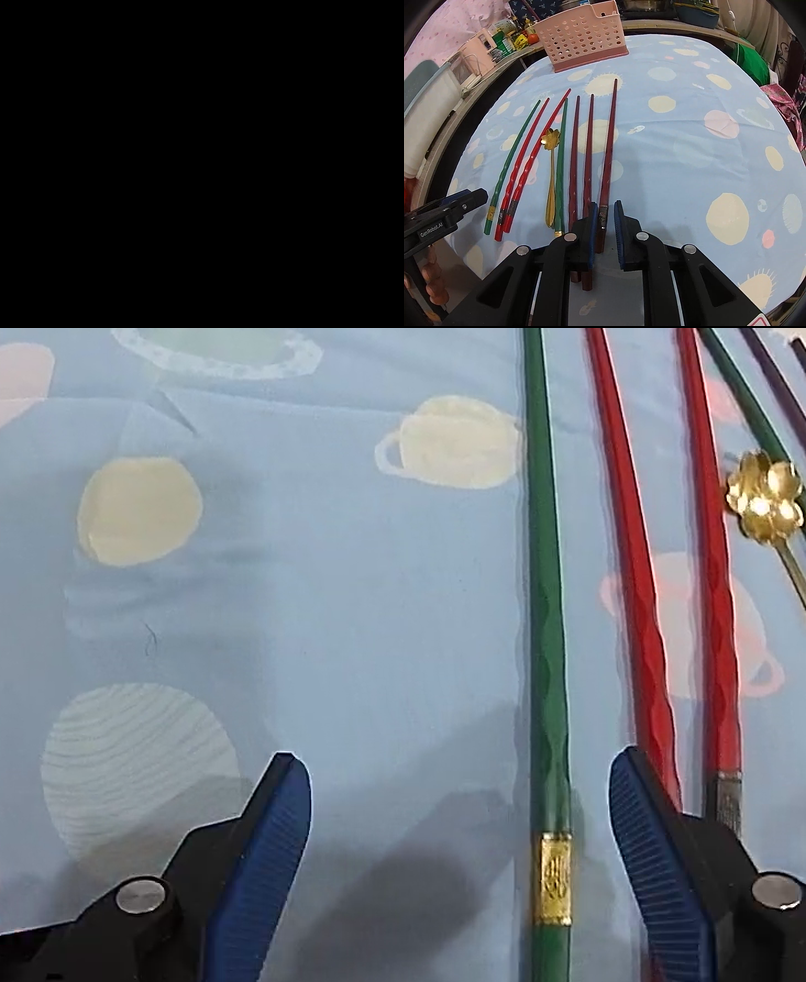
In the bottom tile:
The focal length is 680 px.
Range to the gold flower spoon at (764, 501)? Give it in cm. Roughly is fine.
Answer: 17 centimetres
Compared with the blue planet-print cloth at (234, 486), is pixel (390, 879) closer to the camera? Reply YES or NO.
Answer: YES
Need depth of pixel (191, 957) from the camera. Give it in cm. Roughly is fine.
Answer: 7 centimetres
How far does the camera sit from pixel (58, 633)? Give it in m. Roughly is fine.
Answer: 0.15 metres
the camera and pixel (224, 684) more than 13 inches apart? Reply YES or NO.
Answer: NO
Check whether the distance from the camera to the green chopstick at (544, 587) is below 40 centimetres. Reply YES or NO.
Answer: YES
